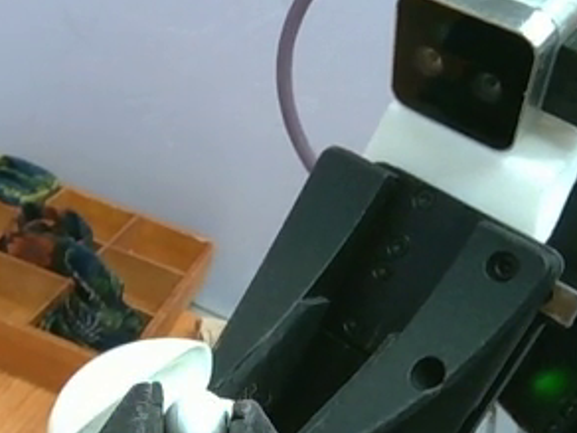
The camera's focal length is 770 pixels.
### What depth does the camera see the spot at pixel 8,16 at? Report lengths in millimeters. Just the number.
833

### What depth does the camera see the spot at pixel 230,16 at? Report lengths in millimeters. Just the number.
775

### What depth does the camera see the spot at pixel 455,210 at? Report lengths in millimeters. Just the number.
220

### What depth does the camera see the spot at pixel 70,418 at? Report lengths in millimeters. Just the number.
148

### What depth does the camera see the spot at pixel 493,113 at? Report lengths in millimeters. Just the number.
223

### What depth does the camera see the spot at pixel 560,329 at? Report lengths in millimeters. Just the number.
314

### Compute the depth of the spot at pixel 20,297 in camera coordinates. Report lengths in millimeters. Just the number.
671

